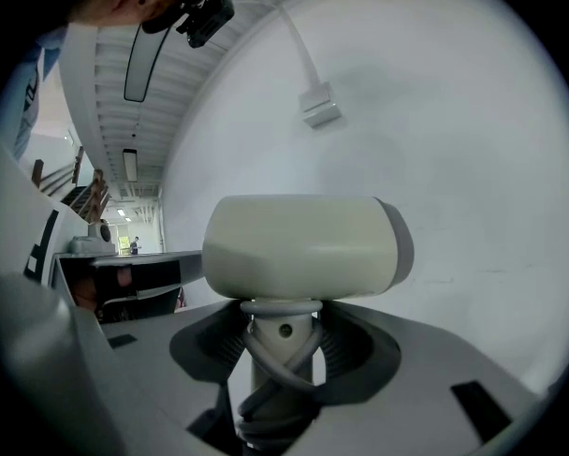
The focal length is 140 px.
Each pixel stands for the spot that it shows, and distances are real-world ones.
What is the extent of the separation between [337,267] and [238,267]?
0.153ft

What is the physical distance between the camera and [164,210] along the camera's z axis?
2107mm

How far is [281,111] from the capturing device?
0.36 meters

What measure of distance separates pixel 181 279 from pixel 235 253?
0.254 ft

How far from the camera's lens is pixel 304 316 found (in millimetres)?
68

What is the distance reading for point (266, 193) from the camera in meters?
0.42

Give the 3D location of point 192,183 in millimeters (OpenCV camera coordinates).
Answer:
(-665, -323, 896)

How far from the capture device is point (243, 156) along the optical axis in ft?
1.59

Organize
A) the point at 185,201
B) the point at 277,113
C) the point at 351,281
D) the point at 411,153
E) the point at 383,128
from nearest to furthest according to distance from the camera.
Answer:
the point at 351,281 < the point at 411,153 < the point at 383,128 < the point at 277,113 < the point at 185,201

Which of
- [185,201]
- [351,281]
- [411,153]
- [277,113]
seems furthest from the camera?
[185,201]

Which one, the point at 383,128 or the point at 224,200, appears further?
the point at 383,128

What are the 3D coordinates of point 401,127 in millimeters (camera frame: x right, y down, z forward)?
(219, -191, 185)

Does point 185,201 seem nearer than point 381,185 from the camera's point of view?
No

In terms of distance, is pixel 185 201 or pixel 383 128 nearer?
pixel 383 128

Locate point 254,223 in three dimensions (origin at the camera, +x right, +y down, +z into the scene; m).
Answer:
(-0.015, -0.002, 0.068)

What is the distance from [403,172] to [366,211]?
23.7cm

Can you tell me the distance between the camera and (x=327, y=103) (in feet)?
0.75

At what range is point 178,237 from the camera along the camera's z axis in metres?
1.35

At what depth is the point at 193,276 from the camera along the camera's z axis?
0.11m

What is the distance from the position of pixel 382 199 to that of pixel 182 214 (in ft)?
4.82

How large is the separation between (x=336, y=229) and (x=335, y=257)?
0.042ft

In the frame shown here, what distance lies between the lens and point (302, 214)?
2.70 inches

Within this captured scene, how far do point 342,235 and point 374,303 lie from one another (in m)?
0.29
